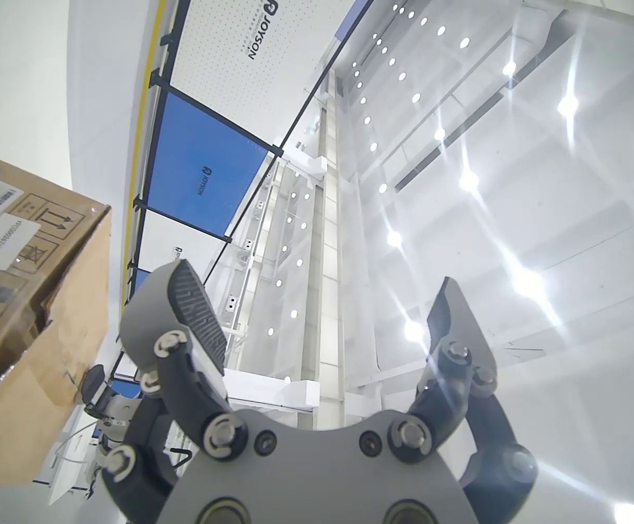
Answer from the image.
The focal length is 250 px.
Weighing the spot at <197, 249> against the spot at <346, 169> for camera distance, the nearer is the spot at <197, 249>.
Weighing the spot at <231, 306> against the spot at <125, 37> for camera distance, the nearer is the spot at <125, 37>.
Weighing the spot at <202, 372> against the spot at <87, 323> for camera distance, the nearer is the spot at <202, 372>.
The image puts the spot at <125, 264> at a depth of 339 centimeters.
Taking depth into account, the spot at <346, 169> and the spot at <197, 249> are 540 centimeters apart.
